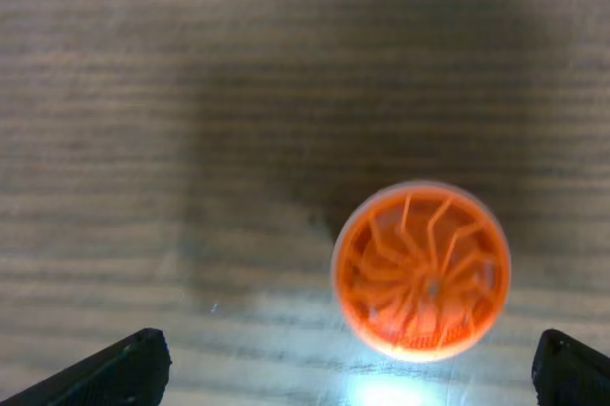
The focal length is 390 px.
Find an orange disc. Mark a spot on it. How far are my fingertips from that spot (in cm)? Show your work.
Where the fingertips would meet: at (340, 351), depth ≈ 9.5 cm
Orange disc: at (421, 253), depth ≈ 10.7 cm
Forward = object depth - fingertip depth = 10.7 - 9.5 = 1.2 cm
Right of the fingertips ≈ 2.2 cm
Down from the fingertips ≈ -2.3 cm
Straight-line distance = √(forward² + right² + down²) = √(1.2² + 2.2² + (-2.3)²) = 3.4 cm
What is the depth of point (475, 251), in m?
0.107
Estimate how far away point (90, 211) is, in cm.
13.8
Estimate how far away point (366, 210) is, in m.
0.109
